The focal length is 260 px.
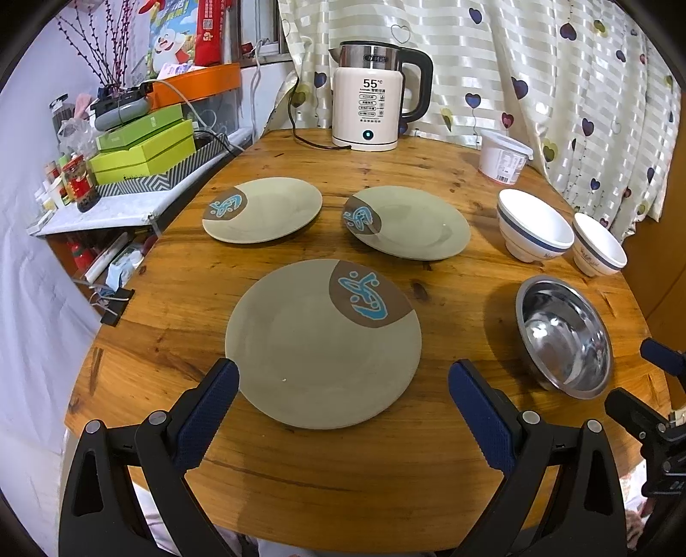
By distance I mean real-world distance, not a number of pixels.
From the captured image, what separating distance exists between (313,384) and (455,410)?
0.107m

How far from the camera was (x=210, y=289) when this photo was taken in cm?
23.6

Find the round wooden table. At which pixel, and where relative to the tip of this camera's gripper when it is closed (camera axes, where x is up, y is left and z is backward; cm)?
(180, 291), offset (3.0, 16.4, -10.3)

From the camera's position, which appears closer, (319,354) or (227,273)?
(319,354)

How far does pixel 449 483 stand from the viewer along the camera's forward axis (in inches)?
5.07

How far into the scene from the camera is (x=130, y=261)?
0.569 meters

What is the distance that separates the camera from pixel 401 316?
0.206 metres

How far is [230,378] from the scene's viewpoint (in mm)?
94

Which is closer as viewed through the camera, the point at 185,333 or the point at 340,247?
the point at 185,333

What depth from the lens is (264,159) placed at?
45.0 centimetres

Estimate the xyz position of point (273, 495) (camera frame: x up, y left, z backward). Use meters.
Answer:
(-0.133, 0.043, -0.125)

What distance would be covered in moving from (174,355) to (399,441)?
0.190m

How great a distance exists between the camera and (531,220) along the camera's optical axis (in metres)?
0.275

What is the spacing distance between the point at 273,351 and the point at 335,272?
0.090 metres

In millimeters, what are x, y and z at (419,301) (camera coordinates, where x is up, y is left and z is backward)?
(-13, -72, -231)

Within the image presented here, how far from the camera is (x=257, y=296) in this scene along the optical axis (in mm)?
216

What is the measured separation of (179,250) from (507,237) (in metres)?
0.391
